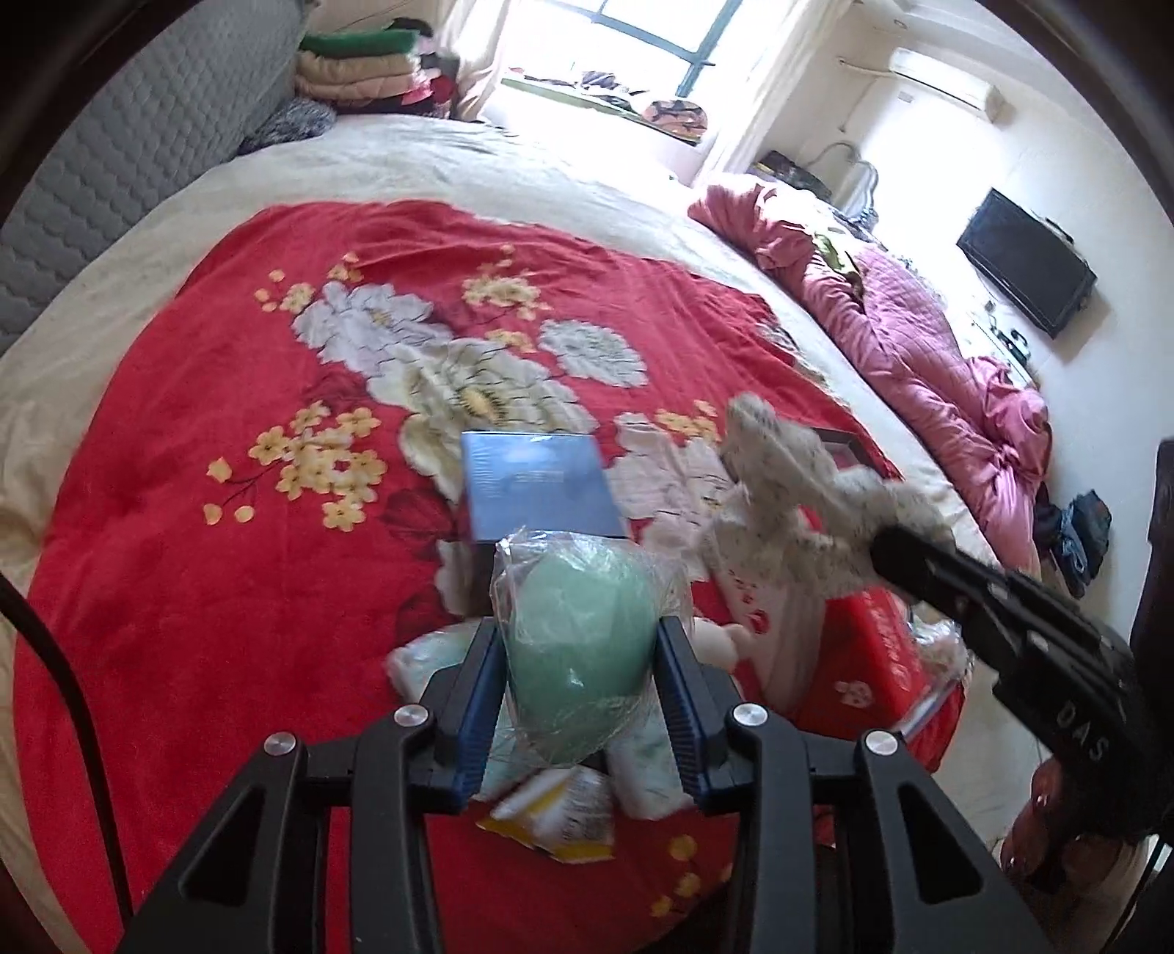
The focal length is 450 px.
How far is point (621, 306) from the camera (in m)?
0.503
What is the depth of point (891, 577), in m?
0.123
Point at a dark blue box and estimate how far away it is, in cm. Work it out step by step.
Location: (536, 488)
Edge pixels: (461, 524), (617, 508)
Apparent span = sqrt((617 - 461)^2 + (524 - 508)^2) = 157 px
Actual span: about 7.7 cm
Depth = focal length * actual span / apparent span = 450 * 7.7 / 157 = 22.1 cm
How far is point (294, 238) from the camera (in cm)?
34.9
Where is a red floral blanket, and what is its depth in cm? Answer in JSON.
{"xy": [220, 587], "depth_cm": 17.2}
